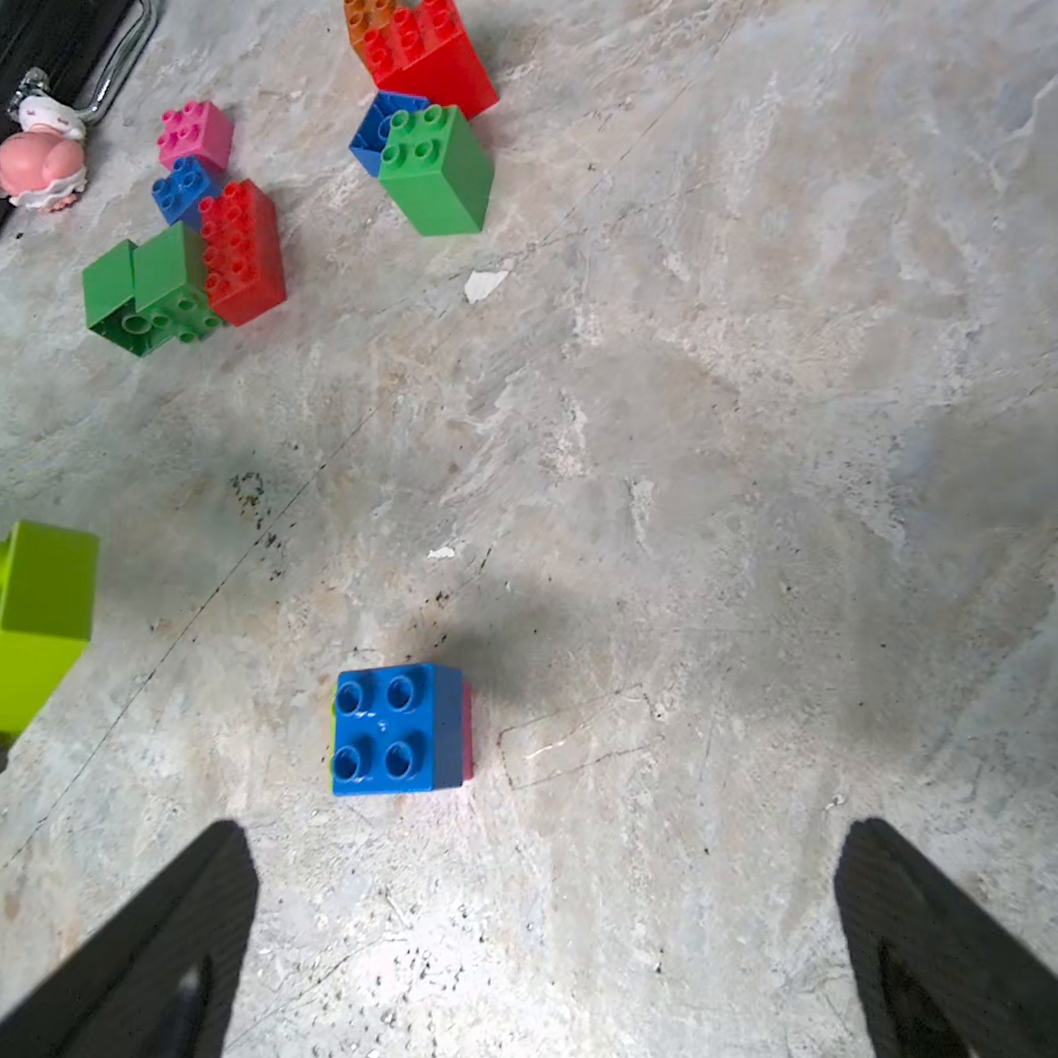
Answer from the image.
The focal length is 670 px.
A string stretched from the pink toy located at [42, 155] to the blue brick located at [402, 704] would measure 0.419 m.
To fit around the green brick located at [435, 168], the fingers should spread 0.051 m.
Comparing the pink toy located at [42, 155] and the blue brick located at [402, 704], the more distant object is the pink toy.
